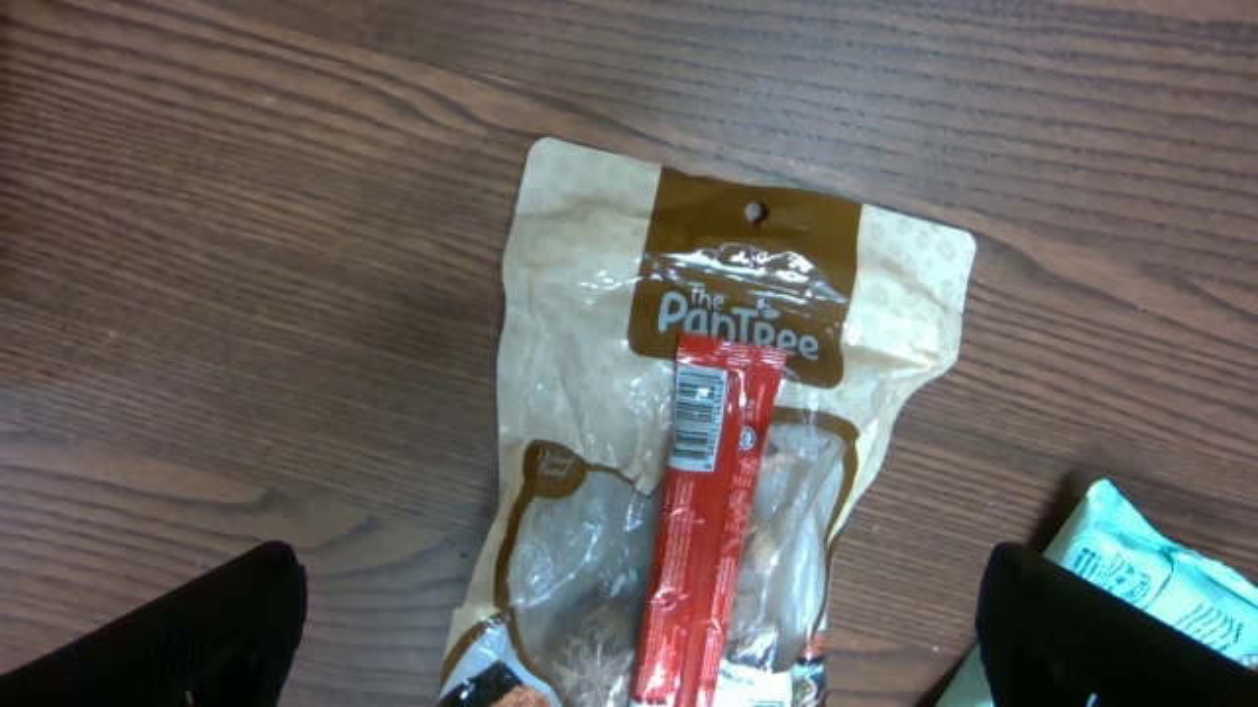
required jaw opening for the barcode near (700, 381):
15 millimeters
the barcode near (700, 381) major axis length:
33 millimeters
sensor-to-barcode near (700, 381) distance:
197 millimeters
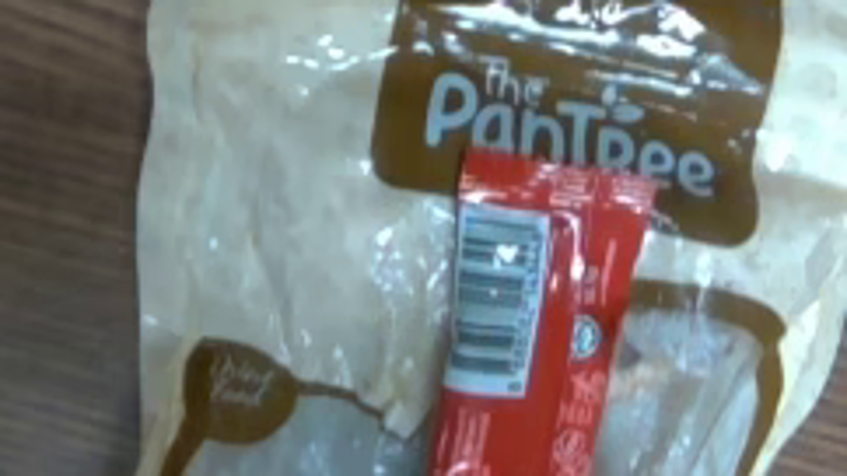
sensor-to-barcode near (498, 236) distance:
195 millimeters
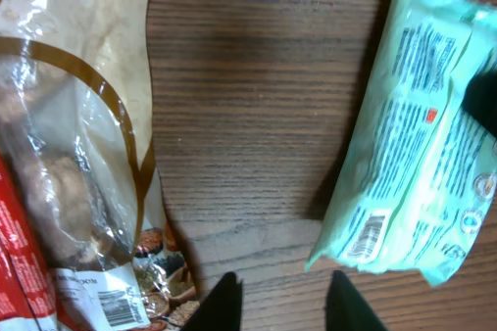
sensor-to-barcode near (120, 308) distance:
151 millimeters
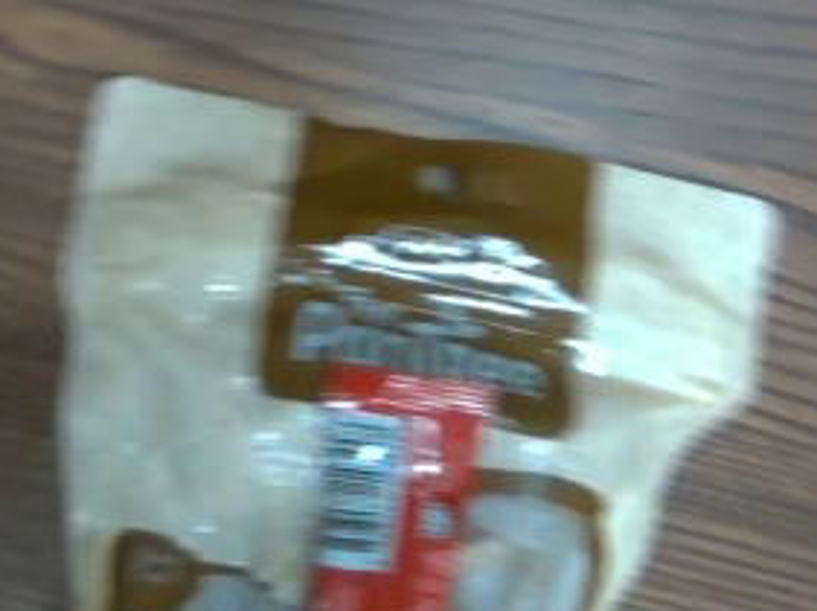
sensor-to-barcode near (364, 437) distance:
195 millimeters
